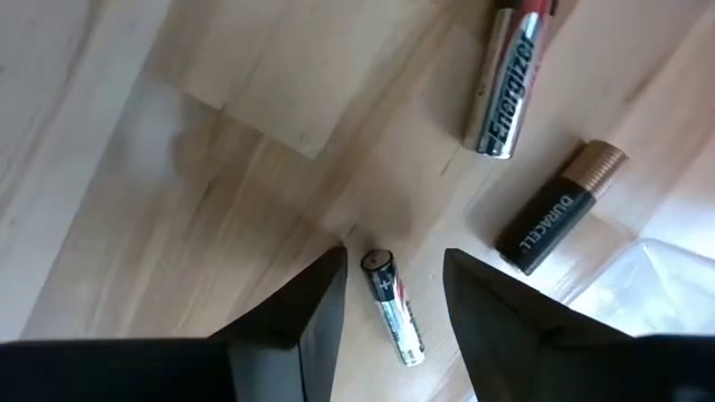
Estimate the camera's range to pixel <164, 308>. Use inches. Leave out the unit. 4.0
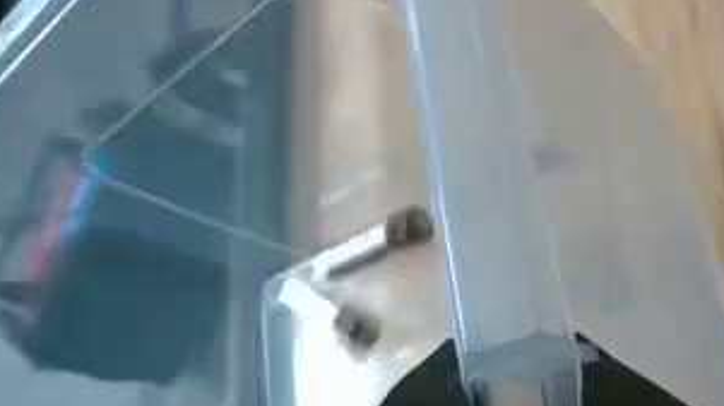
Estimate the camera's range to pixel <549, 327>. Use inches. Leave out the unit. 3.5
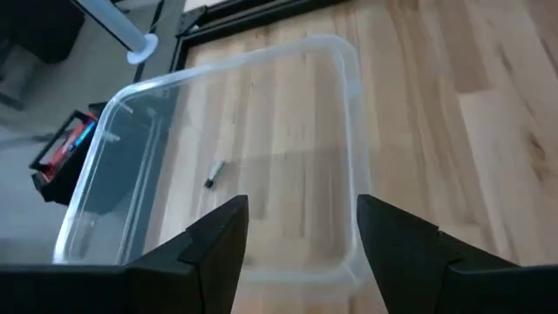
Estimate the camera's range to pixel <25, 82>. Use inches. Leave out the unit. 113.6
